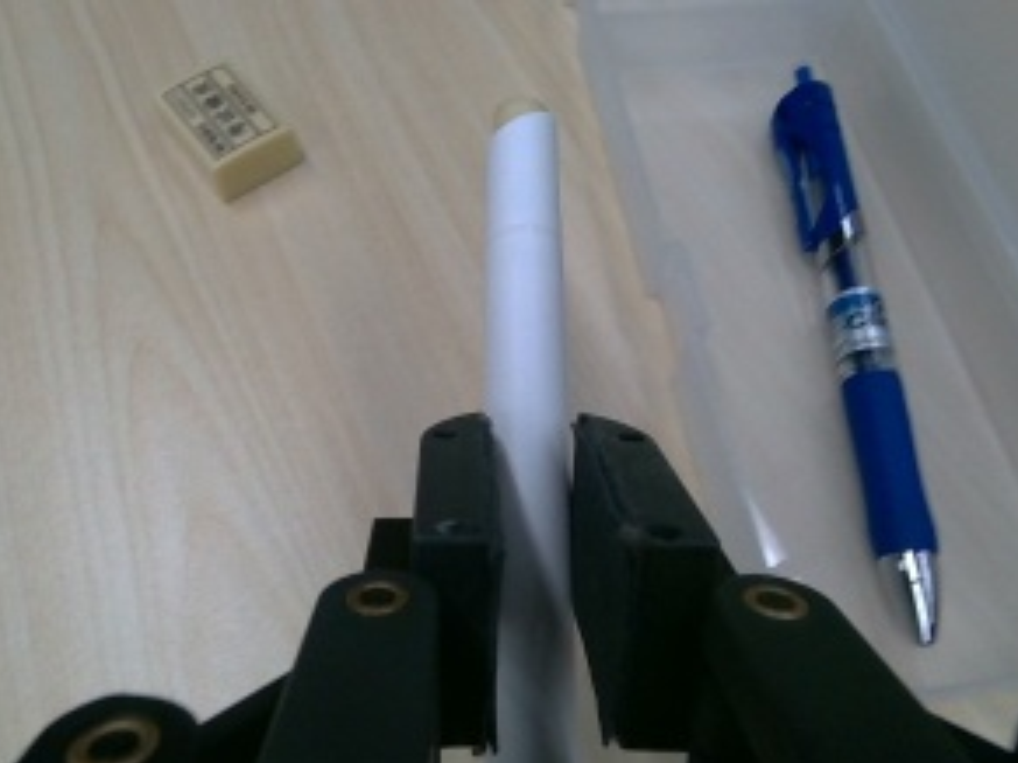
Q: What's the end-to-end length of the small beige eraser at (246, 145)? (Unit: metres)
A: Around 0.032 metres.
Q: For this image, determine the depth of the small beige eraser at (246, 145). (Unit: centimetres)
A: Around 18.2 centimetres.
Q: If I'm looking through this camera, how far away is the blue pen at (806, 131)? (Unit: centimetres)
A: Around 18.8 centimetres.
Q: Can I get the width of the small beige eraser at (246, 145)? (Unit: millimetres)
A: Around 19 millimetres.
